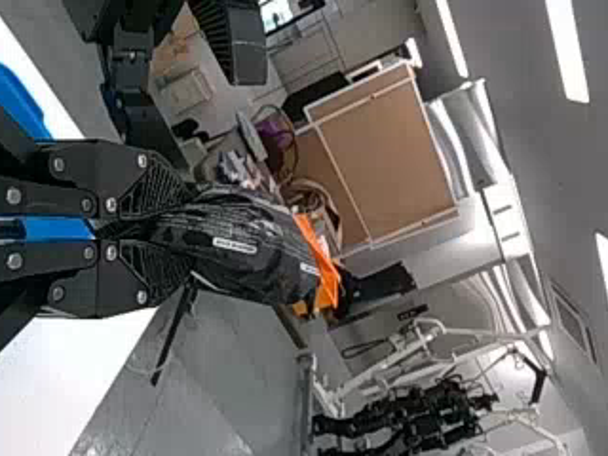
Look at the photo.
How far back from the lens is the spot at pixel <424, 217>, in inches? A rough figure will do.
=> The range from the camera to the spot at pixel <424, 217> is 148 inches.
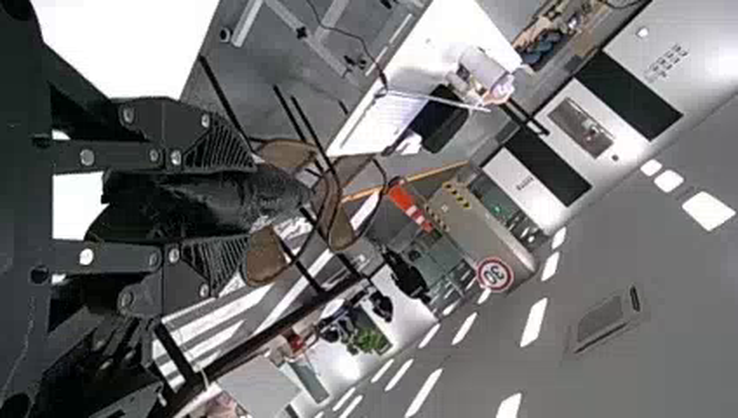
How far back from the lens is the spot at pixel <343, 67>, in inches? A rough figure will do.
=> The range from the camera to the spot at pixel <343, 67> is 46 inches.
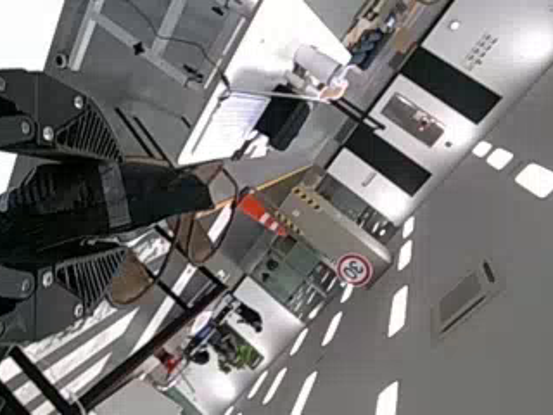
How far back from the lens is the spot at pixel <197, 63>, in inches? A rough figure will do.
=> The range from the camera to the spot at pixel <197, 63> is 84 inches.
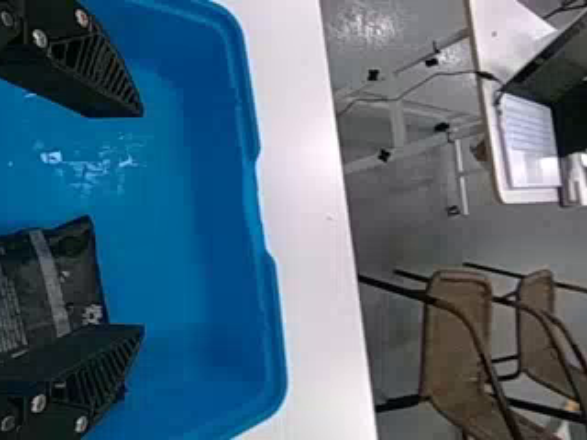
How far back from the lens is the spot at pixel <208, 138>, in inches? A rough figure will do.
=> The range from the camera to the spot at pixel <208, 138> is 13 inches.
